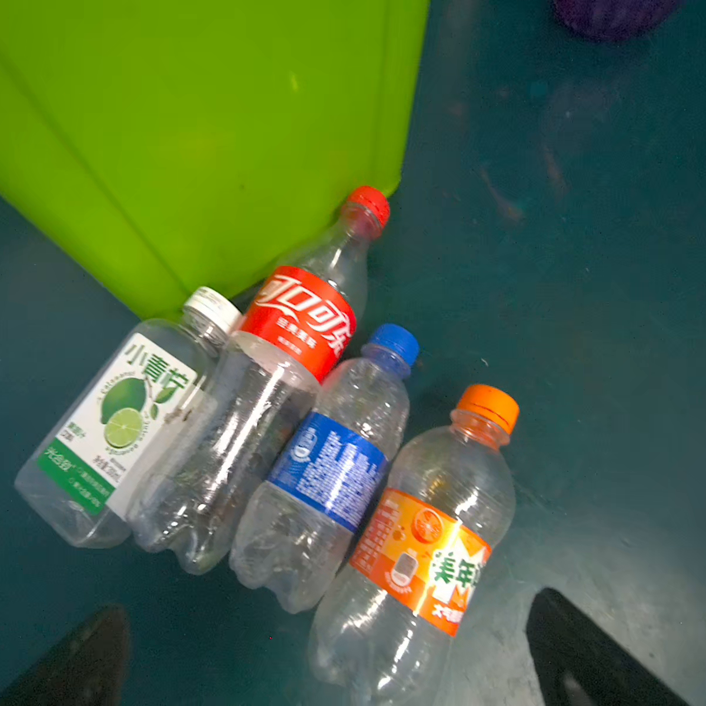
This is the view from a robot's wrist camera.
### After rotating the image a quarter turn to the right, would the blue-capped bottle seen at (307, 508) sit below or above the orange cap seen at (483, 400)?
above

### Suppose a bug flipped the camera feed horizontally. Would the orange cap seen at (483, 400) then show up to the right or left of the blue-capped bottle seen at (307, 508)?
left

